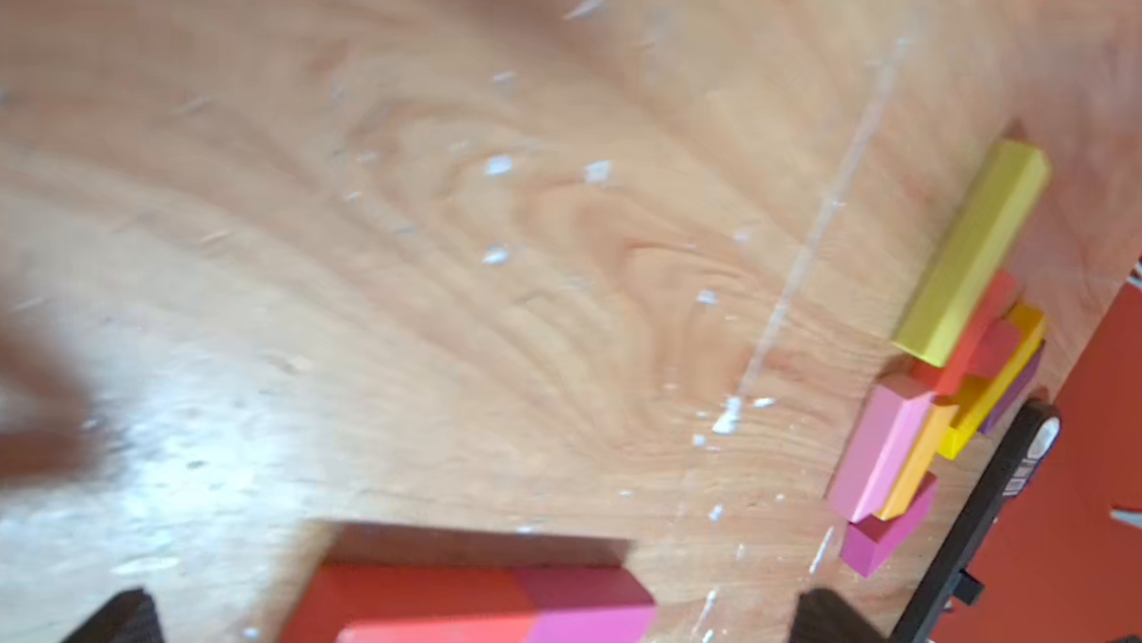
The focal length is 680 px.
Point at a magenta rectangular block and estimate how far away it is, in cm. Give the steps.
Pixel: (896, 406)
Edge pixels: (845, 518), (910, 376)
Size in the image = sqrt((910 - 845)**2 + (518 - 376)**2) = 156 px
Actual size ~ 6.6 cm
Depth = focal length * actual size / size in the image = 680 * 6.6 / 156 = 28.8 cm
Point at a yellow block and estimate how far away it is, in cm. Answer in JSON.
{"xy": [1011, 183], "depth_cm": 26.9}
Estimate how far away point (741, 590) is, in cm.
29.3
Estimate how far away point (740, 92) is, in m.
0.16
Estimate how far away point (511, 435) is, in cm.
16.0
